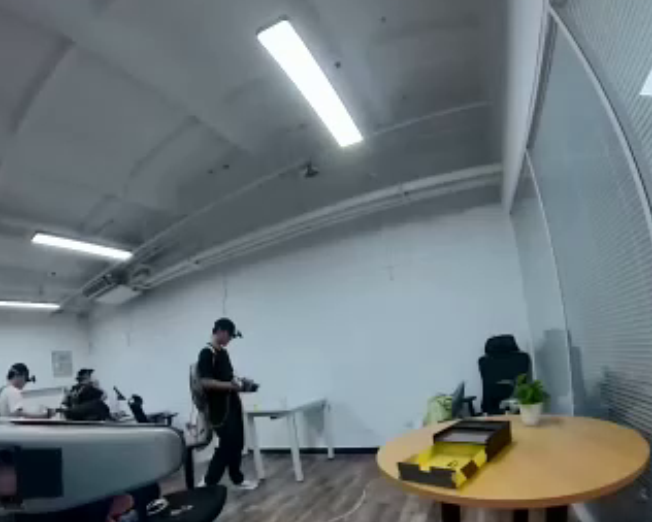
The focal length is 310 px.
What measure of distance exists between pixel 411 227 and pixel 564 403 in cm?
243.5

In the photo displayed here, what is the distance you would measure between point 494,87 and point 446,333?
231.5 centimetres

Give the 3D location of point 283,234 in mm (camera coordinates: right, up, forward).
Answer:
(-491, 319, 3763)

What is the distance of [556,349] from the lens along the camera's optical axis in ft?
5.835

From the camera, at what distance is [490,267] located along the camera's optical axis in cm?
306.0

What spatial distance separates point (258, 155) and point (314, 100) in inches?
68.88

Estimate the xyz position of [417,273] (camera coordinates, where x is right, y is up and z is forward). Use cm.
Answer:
(100.4, -10.9, 339.6)

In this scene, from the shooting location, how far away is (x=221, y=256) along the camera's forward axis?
13.531 feet

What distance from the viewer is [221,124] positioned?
321.7cm

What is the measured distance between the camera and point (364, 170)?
12.227 feet

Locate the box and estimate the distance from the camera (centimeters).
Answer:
(461,448), 82.0 centimeters

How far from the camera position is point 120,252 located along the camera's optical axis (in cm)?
380.8

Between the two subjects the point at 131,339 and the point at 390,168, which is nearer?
the point at 390,168

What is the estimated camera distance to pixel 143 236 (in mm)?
4872

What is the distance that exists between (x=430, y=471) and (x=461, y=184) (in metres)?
2.919

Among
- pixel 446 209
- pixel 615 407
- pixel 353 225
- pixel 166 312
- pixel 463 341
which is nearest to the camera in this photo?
pixel 615 407

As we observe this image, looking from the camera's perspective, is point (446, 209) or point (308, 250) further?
point (308, 250)

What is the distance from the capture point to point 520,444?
0.833 metres
